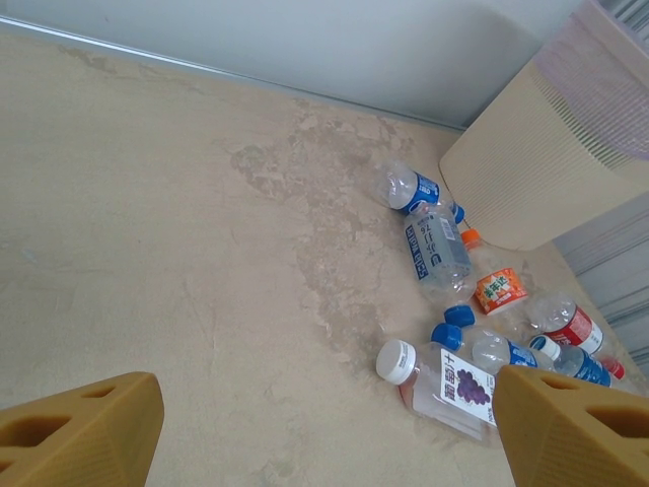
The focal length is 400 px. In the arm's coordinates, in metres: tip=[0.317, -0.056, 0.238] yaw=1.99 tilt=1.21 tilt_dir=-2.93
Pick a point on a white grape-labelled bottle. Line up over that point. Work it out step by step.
White grape-labelled bottle: at (442, 388)
Going straight down, the gripper lands: below the image
Error right in the image ≈ 0.229 m
Error up in the image ≈ 0.099 m
Image right, in the arm's axes = (cos(yaw), sin(yaw)) = (cos(1.99), sin(1.99)) = (-0.407, 0.913)
Image up, in the arm's axes = (-sin(yaw), cos(yaw)) = (-0.913, -0.407)
Move = error right × image right + error up × image up = 0.229 × (-0.407, 0.913) + 0.099 × (-0.913, -0.407) = (-0.184, 0.169) m
New position = tip + move = (0.317, -0.056) + (-0.184, 0.169) = (0.133, 0.113) m
Length of the move = √((-0.184)² + 0.169²) = 0.250 m
Lined up before moving (within 0.02 m)? 0.250 ≥ 0.02, so no
